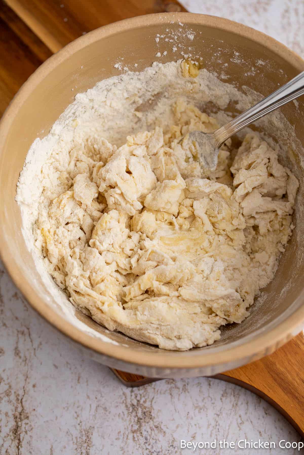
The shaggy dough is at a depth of 0.409 m.
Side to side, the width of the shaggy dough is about 0.180 m.
